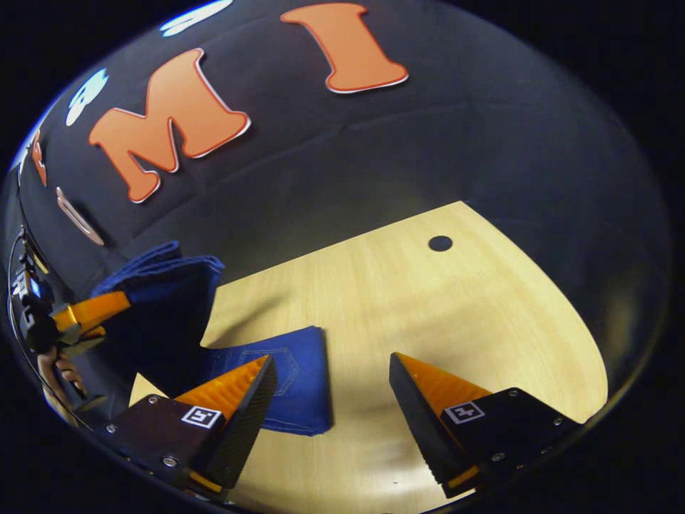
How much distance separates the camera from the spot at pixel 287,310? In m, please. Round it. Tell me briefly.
The spot at pixel 287,310 is at a depth of 0.48 m.
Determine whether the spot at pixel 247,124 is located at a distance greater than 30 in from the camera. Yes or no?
No.
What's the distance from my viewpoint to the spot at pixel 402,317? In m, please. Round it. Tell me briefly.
In camera coordinates, the spot at pixel 402,317 has a depth of 0.36 m.
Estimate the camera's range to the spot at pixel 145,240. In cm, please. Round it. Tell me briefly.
The spot at pixel 145,240 has a depth from the camera of 49 cm.
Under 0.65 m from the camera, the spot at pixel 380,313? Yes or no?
Yes.
